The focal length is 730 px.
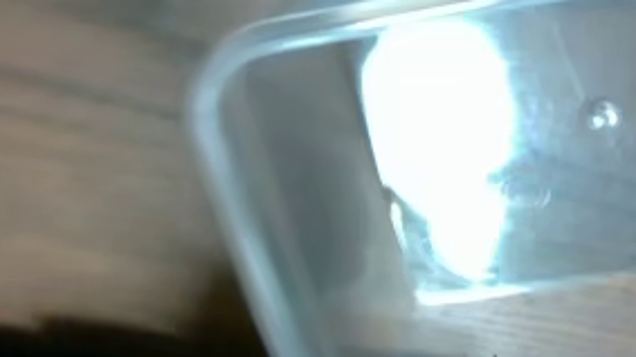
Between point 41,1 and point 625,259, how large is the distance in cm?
23.8

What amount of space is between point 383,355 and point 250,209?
96mm

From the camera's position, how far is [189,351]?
352 millimetres

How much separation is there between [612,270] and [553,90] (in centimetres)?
9.2

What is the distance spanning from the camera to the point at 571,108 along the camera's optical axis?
0.252 m

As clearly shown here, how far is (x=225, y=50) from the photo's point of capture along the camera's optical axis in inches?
10.26

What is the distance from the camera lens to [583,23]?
0.765 ft

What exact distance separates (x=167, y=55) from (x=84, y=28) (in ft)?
0.091

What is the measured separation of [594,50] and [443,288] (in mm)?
124

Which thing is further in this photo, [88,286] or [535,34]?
[88,286]

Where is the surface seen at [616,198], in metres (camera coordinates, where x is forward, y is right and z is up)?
(0.272, 0.117, -0.008)

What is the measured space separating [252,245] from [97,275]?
0.069 meters

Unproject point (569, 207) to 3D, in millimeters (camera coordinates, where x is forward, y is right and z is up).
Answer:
(278, 99, -12)

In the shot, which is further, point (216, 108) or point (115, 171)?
point (115, 171)

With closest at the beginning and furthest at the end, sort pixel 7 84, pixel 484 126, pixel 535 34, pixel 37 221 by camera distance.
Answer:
pixel 535 34 < pixel 484 126 < pixel 7 84 < pixel 37 221

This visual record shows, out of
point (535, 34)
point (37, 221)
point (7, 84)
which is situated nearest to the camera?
point (535, 34)

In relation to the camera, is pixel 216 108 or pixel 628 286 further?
pixel 628 286

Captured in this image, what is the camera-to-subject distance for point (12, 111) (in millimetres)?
288

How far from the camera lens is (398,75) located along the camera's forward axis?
256 mm

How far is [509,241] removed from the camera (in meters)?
0.291

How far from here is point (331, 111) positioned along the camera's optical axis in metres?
0.271

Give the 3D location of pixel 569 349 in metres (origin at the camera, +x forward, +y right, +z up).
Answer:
(0.323, 0.115, -0.079)

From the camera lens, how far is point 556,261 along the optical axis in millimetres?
294
